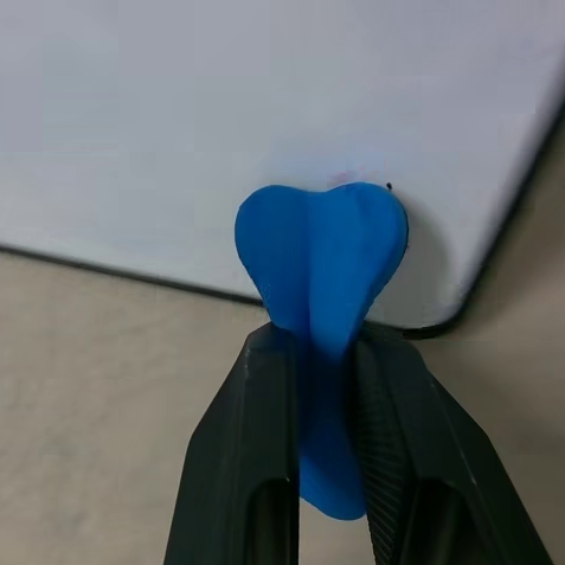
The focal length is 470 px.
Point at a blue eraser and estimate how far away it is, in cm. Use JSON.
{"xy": [320, 255], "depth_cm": 9.0}
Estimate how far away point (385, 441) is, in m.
0.067
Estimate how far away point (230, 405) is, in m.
0.070
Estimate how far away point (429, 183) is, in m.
0.092
